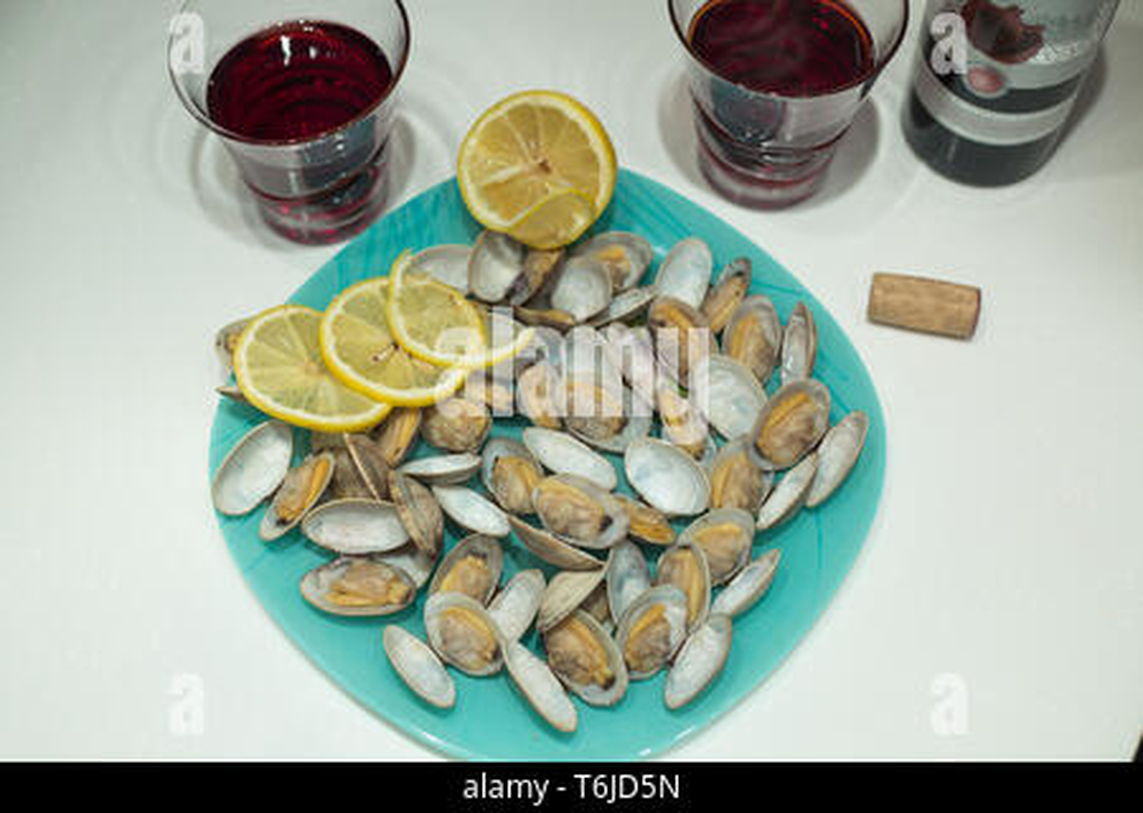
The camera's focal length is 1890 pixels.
[request] Find the distance between the teal ceramic plate near (496, 694) and the camera. [millimetres] Tell me briefly.
[reply] I'd estimate 680 mm.
[request] Camera-to-red wine near (298, 82) range (millimetres)? Tell me briefly.
[reply] Close to 743 mm.
[request] Tell me the distance between point (382, 21) and the teal ceramic plate near (496, 694). [millimetres] Tell me briefly.
[reply] 268 mm or so.
